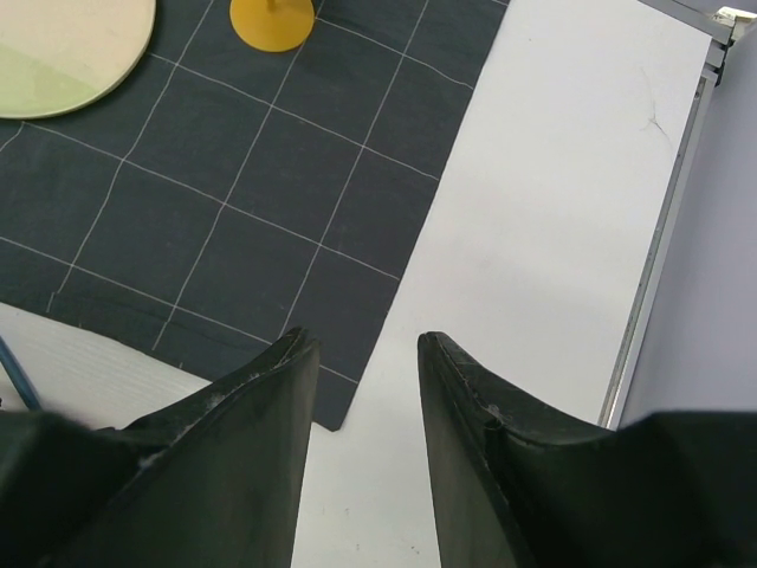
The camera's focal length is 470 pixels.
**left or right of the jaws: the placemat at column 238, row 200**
left

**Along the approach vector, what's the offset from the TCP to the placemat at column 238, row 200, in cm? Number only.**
22.2

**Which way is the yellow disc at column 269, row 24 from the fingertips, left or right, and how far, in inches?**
left 3.7

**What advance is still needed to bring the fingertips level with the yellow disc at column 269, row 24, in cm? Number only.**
35.9

